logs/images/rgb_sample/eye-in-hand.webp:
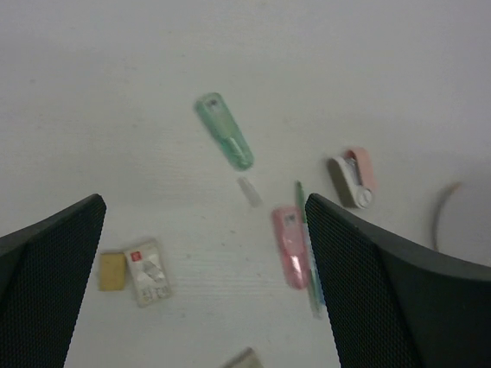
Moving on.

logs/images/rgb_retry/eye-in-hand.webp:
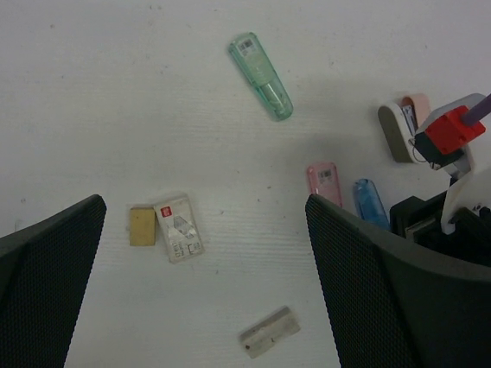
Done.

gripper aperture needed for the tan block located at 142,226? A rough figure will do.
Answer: 2 centimeters
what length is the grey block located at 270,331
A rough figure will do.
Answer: 6 centimeters
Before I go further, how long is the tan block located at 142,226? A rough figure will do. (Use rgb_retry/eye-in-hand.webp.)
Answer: 3 centimeters
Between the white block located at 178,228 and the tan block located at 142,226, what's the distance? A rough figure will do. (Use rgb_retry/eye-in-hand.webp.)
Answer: 3 centimeters
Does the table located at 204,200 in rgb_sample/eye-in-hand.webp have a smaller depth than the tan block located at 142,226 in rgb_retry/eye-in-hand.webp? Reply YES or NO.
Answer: NO
